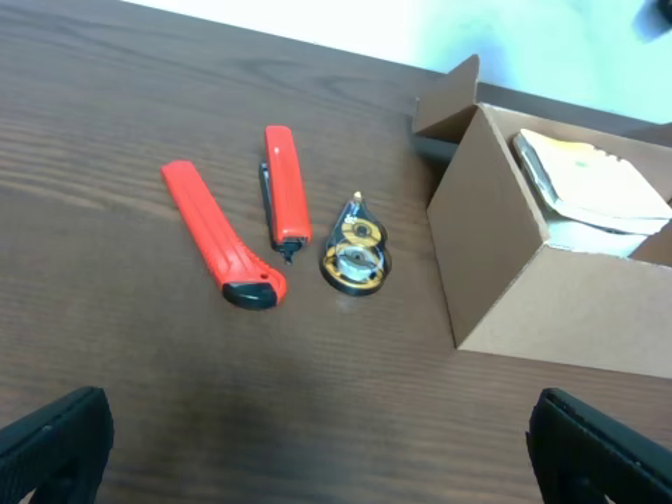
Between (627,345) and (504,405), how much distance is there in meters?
0.09

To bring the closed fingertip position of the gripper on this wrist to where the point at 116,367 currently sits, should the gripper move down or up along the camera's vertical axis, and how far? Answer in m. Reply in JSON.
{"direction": "down", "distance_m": 0.025}

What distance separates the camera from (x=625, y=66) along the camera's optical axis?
23.86 inches

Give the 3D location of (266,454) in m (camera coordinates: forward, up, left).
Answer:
(0.216, -0.097, 0.033)

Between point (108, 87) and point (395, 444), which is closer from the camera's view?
point (395, 444)

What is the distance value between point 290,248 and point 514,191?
0.14 m

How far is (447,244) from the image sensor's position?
12.95 inches

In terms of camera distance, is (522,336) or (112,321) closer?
(112,321)

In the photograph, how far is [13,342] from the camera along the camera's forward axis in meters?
0.22

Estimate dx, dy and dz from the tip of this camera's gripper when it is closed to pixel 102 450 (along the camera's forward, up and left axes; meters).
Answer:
(-0.004, -0.007, 0.043)

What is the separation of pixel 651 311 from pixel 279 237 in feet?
0.71

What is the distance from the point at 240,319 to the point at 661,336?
0.25 m

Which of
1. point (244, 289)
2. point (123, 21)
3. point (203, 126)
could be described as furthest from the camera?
point (123, 21)

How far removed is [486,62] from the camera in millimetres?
596

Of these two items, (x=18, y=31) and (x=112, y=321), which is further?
(x=18, y=31)

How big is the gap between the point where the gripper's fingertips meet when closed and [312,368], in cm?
16.3

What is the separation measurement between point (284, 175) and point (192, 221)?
68 millimetres

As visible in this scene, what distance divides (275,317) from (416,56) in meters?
0.45

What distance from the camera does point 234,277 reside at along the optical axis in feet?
0.86

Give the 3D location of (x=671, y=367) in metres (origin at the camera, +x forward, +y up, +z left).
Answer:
(0.307, -0.077, -0.222)

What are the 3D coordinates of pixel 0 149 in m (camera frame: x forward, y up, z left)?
(0.308, 0.073, 0.237)

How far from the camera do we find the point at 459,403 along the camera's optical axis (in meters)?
0.26

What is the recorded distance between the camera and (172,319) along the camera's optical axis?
0.828 feet

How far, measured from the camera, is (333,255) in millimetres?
304

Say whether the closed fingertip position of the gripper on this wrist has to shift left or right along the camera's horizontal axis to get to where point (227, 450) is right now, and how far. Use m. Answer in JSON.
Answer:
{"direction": "left", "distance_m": 0.047}

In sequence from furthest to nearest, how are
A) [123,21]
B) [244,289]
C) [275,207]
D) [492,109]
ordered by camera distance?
[123,21], [492,109], [275,207], [244,289]

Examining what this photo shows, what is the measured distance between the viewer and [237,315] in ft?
0.87
